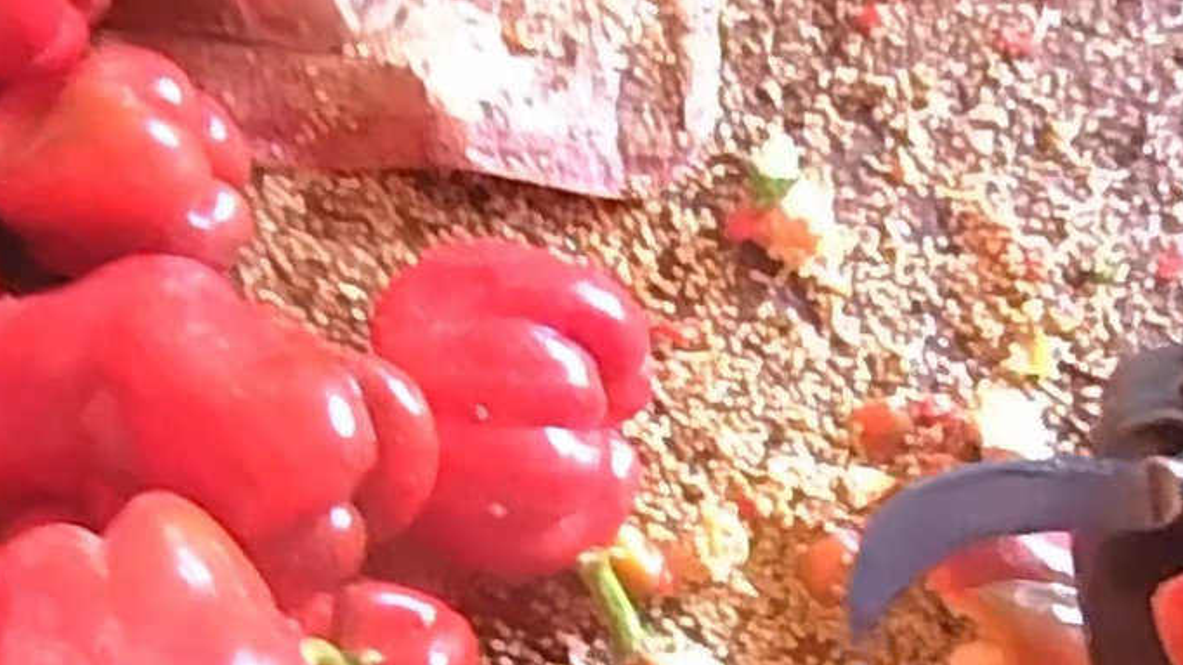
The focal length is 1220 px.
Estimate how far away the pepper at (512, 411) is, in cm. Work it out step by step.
Edges: (512, 240), (512, 584)
Real size ≈ 13.3 cm
Size in pixels = 584 − 240 = 344 px
Distance = focal length × real size / size in pixels = 1220 × 13.3 / 344 = 47.2 cm
